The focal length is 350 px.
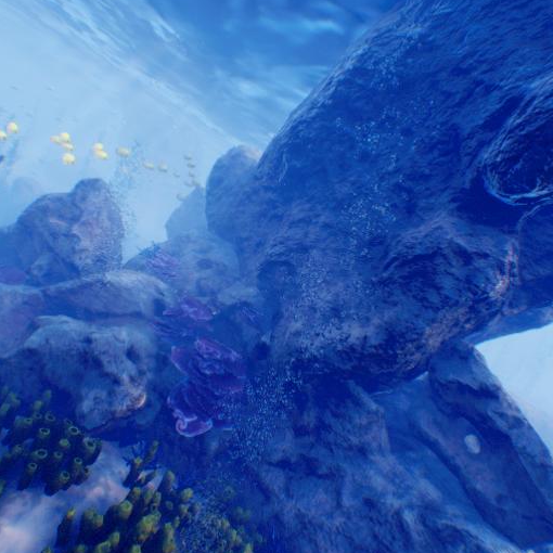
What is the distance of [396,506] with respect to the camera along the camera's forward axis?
620 cm

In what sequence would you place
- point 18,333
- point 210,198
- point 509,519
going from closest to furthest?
point 509,519
point 18,333
point 210,198

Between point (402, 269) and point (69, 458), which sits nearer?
point (69, 458)

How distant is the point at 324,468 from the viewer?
699 centimetres

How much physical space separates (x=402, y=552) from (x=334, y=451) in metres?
1.79

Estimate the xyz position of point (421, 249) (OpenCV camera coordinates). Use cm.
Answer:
(270, -51, 647)

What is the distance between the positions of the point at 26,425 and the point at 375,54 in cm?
983

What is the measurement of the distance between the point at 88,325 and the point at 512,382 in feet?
191

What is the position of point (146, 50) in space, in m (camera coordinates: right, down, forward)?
(-8.16, -14.25, 20.91)

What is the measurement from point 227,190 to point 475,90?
8657mm

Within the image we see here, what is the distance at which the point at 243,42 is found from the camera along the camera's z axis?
47.4 feet

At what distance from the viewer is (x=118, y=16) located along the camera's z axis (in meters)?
17.6

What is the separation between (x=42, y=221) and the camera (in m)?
9.72

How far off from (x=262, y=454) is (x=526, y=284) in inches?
247

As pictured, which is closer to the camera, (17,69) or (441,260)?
(441,260)

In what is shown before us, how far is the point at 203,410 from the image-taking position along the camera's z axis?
6.95 metres

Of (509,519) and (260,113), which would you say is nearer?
(509,519)

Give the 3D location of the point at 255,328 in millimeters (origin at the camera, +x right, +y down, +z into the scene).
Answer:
(-547, 1298, 9040)

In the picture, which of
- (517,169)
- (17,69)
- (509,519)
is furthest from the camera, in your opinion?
(17,69)

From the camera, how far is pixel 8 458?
4719 mm

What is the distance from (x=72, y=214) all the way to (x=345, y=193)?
7748mm

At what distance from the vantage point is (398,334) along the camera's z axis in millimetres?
6326

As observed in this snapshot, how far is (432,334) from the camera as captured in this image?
21.2ft
